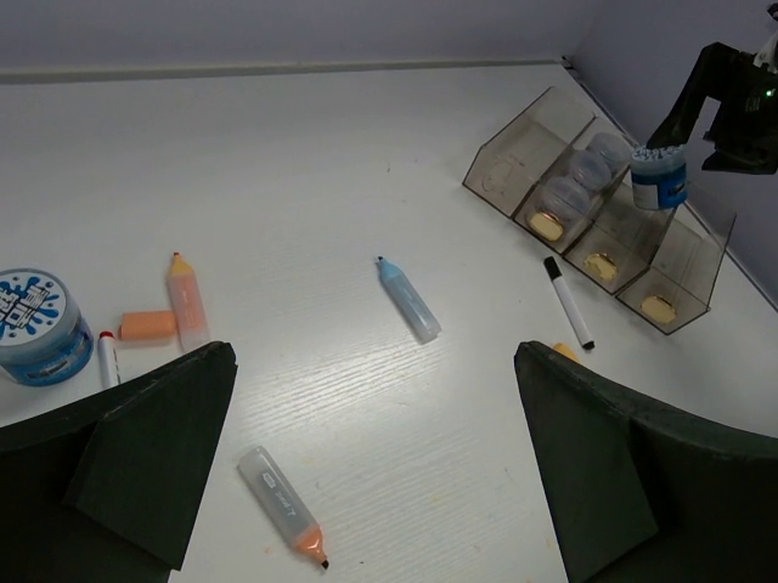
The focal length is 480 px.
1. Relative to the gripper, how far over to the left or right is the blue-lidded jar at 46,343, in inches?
Left by 8.9 in.
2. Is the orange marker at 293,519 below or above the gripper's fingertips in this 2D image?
Below.
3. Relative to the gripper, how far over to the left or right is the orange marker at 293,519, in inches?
Left by 2.6 in.
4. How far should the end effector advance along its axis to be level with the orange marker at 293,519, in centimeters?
1.2 cm.
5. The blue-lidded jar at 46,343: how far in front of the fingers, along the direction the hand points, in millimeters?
95 mm.
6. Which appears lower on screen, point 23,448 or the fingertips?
Point 23,448.
